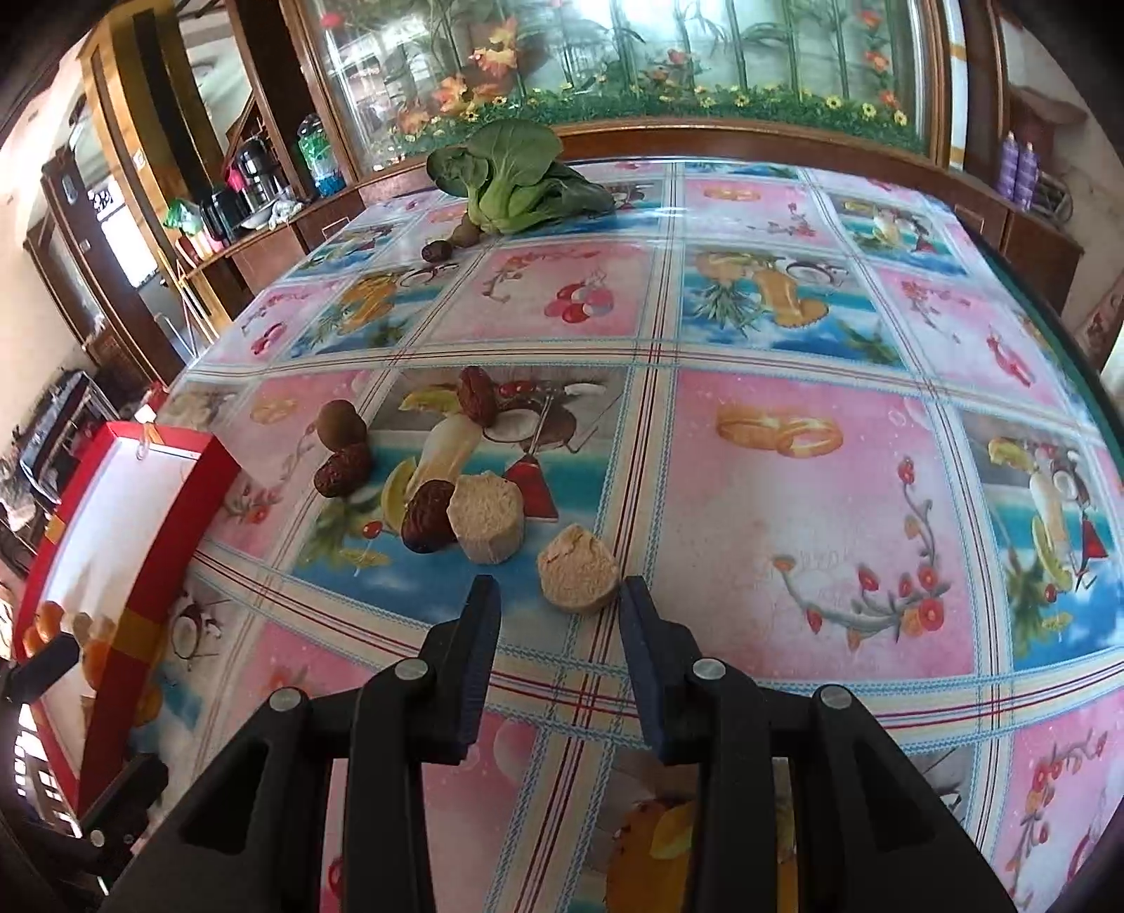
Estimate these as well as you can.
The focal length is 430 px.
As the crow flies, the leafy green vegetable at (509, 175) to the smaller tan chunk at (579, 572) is 0.30 m.
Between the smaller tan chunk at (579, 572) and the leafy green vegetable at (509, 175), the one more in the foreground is the smaller tan chunk.
